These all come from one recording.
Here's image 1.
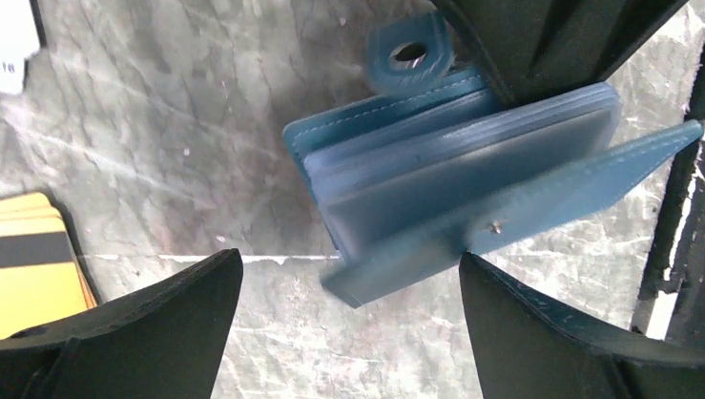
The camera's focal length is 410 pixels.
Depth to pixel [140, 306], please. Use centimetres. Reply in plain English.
Looks like 9.1 cm.
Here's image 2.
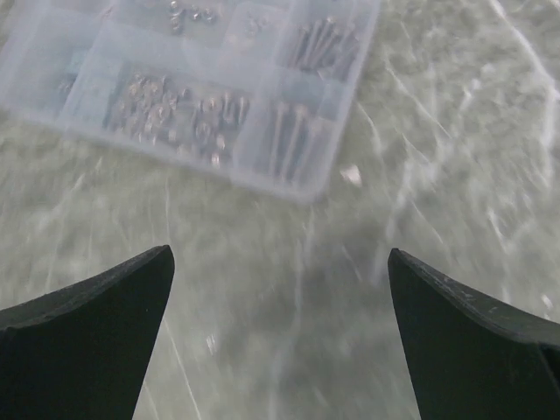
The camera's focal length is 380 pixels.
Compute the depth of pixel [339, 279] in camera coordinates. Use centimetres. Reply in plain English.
Around 22.4 cm.
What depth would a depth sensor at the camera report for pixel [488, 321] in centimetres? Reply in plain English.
7.7 cm.
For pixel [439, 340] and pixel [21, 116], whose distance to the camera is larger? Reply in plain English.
Pixel [21, 116].
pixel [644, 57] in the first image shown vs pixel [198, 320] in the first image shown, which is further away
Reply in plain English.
Pixel [644, 57] in the first image shown.
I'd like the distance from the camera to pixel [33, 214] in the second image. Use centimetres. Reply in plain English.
Maybe 24.4 cm.
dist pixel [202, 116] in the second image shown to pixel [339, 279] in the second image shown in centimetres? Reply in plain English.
Approximately 13.0 cm.
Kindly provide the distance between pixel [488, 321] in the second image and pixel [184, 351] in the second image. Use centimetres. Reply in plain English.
~18.5 cm
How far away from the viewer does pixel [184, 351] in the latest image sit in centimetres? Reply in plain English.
Roughly 22.1 cm.
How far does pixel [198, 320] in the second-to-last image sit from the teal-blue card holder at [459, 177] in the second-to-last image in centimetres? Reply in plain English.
Best guess: 8.3 cm.
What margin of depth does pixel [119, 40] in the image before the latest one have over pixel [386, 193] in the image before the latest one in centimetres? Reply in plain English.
Pixel [119, 40] in the image before the latest one sits 2.7 cm further back.
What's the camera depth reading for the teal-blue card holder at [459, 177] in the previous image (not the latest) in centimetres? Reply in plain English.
It's 11.8 cm away.
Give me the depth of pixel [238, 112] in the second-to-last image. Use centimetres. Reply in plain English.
Approximately 15.6 cm.
